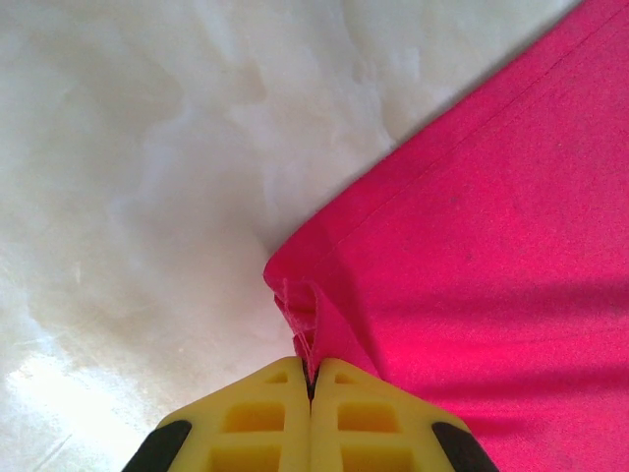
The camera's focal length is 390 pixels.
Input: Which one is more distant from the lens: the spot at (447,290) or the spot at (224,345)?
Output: The spot at (447,290).
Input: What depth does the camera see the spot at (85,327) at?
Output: About 113 mm.
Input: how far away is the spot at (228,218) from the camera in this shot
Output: About 122 mm.
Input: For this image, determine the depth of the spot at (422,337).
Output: About 150 mm.
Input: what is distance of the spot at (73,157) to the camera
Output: About 106 mm.
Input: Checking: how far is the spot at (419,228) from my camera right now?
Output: About 145 mm.
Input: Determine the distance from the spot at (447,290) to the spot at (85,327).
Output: About 126 mm.
